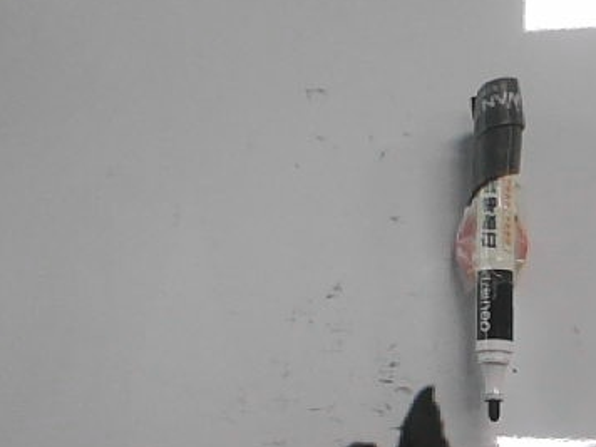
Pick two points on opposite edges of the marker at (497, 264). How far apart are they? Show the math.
True span ≈ 13.4 cm
Edges: (495, 79), (499, 416)
Span in pixels = √((499 - 495)² + (416 - 79)²) = 337 px
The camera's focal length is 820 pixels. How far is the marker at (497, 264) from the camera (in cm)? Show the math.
Distance from the camera = focal length × true span / span in pixels = 820 × 13.4 / 337 = 32.6 cm
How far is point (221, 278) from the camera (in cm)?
34.7
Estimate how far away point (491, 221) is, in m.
0.321
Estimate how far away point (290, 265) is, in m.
0.347
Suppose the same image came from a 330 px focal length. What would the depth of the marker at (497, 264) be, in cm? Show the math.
Distance from the camera = focal length × true span / span in pixels = 330 × 13.4 / 337 = 13.1 cm
